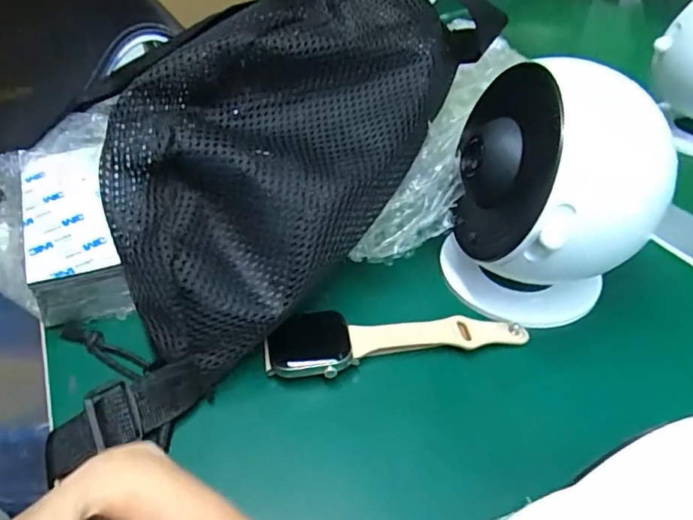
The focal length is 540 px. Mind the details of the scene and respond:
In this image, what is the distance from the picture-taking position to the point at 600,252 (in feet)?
0.822

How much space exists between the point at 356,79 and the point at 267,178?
0.276ft

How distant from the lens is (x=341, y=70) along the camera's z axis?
279mm

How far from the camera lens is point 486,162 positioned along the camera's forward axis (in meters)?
0.264

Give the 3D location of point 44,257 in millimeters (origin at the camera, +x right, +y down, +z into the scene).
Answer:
(-161, -1, 276)

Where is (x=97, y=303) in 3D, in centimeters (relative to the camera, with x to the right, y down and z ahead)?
(-13.6, 2.3, 28.8)

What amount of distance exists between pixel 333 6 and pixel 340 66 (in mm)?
47

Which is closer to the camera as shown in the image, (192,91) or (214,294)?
(214,294)

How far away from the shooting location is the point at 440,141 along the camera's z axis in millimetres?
316

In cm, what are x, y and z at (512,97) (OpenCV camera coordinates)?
(8.1, -8.1, 27.0)

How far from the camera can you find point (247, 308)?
0.244m

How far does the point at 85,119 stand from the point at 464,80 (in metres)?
0.268

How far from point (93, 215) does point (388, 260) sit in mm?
173

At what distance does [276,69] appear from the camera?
26.2 cm

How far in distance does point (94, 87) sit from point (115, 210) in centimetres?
16.0

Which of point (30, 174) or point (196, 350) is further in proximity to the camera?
point (30, 174)

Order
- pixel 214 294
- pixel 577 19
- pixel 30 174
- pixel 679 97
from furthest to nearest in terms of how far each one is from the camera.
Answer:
pixel 577 19, pixel 679 97, pixel 30 174, pixel 214 294

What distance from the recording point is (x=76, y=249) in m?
0.282

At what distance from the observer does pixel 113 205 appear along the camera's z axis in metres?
0.240

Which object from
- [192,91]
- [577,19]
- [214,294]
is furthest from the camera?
[577,19]

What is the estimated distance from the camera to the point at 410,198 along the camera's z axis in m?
0.309

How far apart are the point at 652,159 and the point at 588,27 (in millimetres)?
775
